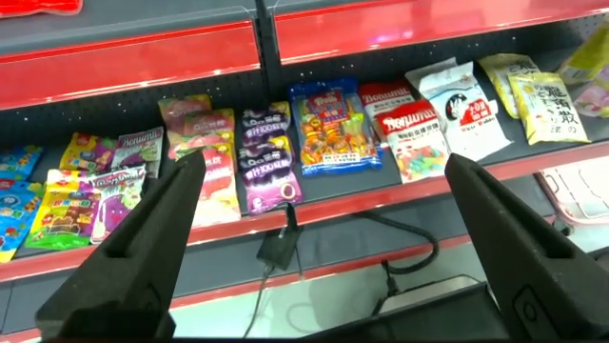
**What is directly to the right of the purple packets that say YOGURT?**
a blue packet of colourful snacks

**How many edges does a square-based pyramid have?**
eight

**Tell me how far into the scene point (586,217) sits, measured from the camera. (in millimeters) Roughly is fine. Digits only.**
1031

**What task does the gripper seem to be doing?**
picking or stocking snacks on a store shelf

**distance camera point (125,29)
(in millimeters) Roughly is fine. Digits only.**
251

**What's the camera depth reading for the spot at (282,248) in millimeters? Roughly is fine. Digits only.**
939

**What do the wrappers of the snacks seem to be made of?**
thin, shiny plastic

